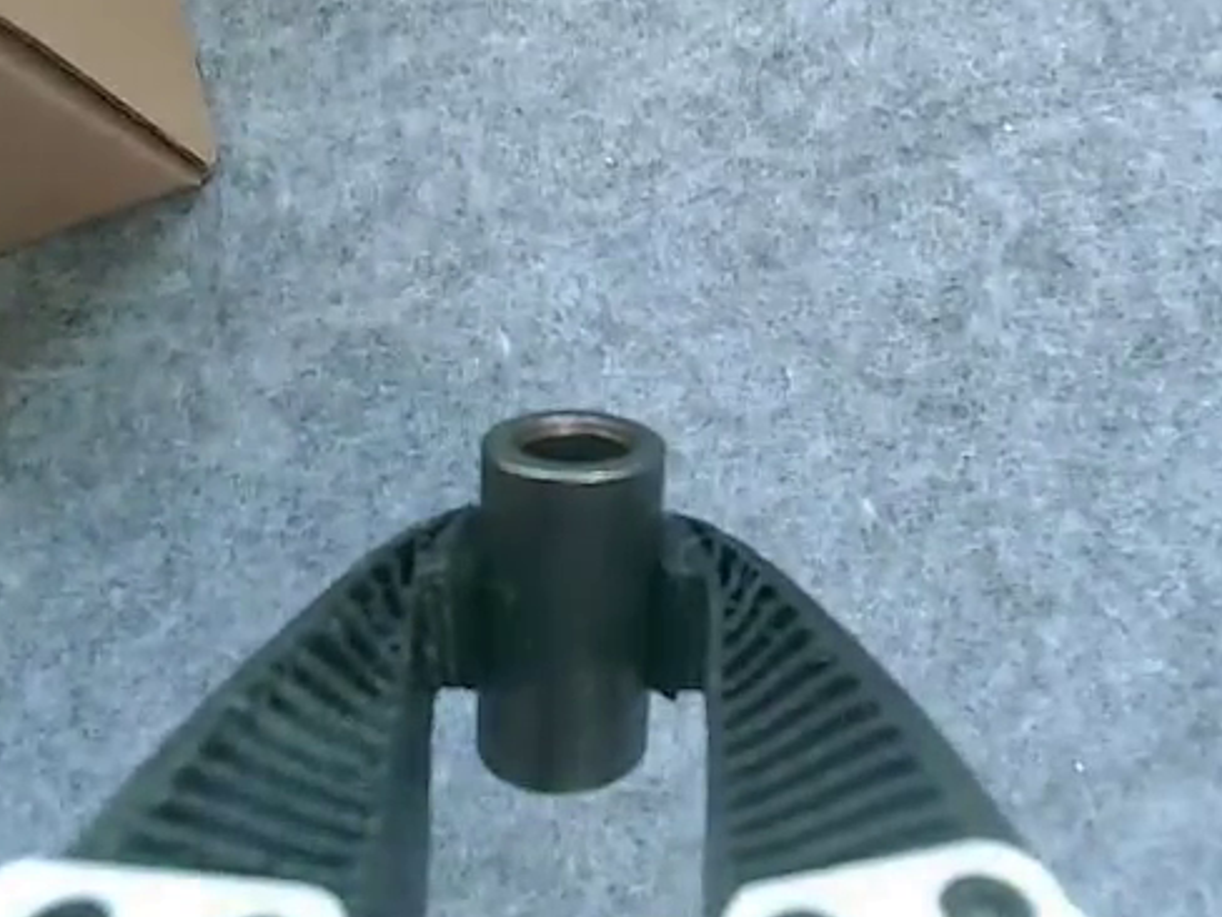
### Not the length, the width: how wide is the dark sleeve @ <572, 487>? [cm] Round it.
2 cm

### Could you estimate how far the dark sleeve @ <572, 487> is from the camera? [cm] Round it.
11 cm

